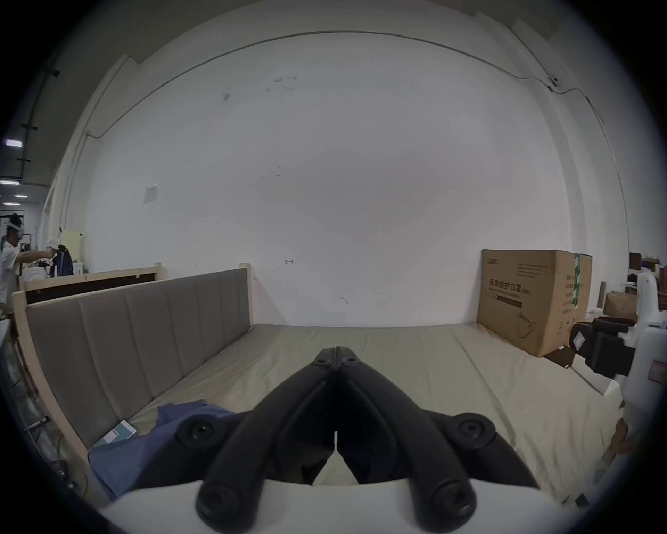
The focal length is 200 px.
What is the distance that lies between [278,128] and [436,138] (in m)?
1.064

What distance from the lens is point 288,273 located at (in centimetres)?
115.8

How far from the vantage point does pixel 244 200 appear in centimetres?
114.2

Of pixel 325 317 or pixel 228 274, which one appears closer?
pixel 228 274

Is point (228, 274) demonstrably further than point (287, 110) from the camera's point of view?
No

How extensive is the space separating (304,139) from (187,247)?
1.116 metres

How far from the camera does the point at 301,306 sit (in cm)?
116.7

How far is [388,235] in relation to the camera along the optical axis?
3.621 ft

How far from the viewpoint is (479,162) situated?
3.314ft

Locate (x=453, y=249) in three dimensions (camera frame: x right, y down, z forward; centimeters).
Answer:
(74.1, -11.5, 108.4)

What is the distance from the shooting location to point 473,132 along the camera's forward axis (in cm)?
98.7

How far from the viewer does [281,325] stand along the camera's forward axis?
1154 millimetres

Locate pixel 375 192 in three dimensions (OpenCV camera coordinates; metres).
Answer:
(0.243, -0.444, 1.089)

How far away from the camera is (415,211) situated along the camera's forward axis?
3.548 ft

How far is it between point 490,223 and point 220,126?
6.867ft

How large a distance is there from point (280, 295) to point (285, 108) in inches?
51.19

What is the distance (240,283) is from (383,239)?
33.35 inches

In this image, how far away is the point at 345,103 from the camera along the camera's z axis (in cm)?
104.8

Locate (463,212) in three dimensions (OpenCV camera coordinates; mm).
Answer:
(828, -351, 1058)

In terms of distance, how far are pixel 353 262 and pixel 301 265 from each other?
0.984 feet
